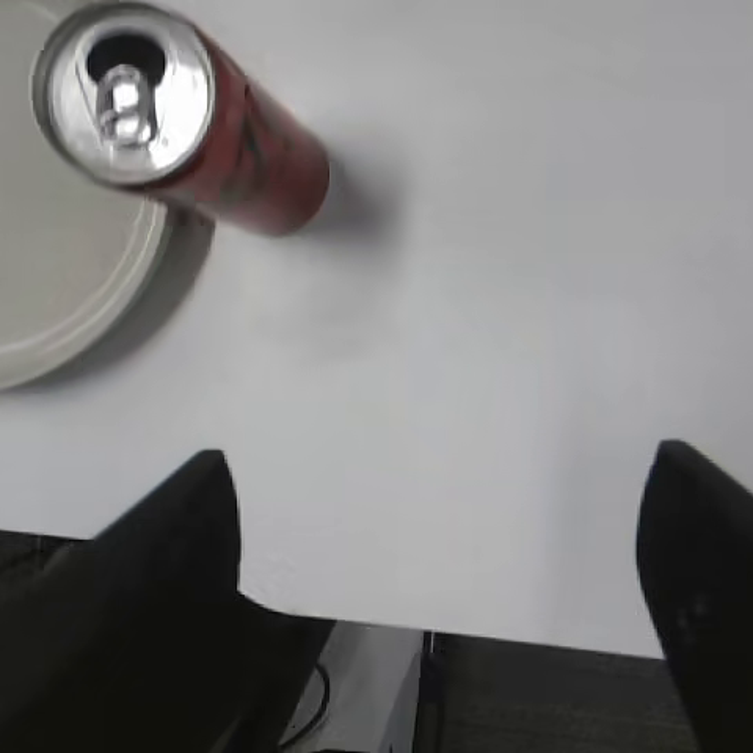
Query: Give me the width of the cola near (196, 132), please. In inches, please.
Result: 1.9
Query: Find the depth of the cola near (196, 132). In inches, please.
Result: 8.7
